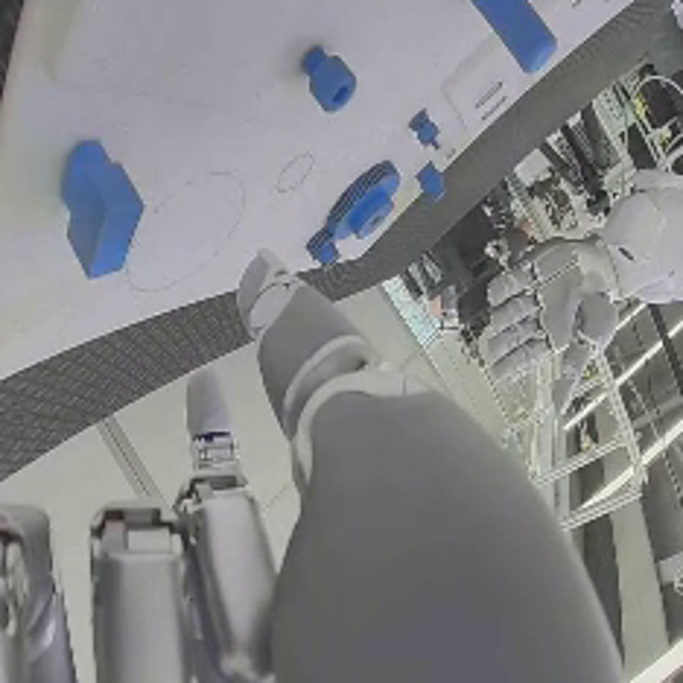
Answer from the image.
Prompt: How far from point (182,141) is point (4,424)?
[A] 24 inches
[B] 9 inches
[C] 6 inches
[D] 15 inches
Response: C

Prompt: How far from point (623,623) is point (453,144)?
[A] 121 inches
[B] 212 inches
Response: A

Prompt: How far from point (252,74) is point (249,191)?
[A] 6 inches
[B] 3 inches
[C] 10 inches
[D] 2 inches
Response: B

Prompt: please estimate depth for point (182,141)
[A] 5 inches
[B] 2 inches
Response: A

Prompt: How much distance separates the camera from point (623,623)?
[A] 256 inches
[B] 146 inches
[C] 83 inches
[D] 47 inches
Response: C

